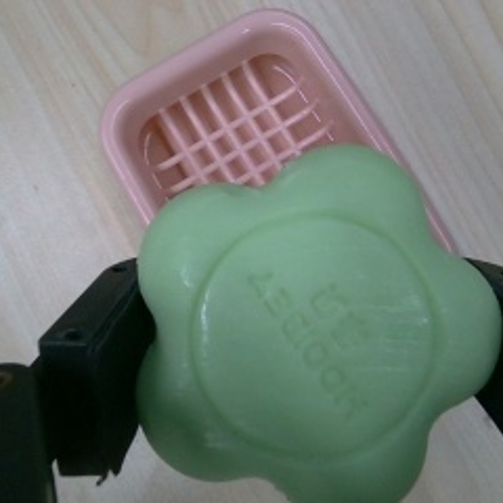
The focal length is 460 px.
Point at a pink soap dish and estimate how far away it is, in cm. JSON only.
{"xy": [250, 99], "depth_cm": 17.0}
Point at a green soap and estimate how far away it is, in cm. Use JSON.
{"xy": [327, 321], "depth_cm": 6.9}
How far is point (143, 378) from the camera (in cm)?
7.7
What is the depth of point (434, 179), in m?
0.184
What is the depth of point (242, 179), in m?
0.166
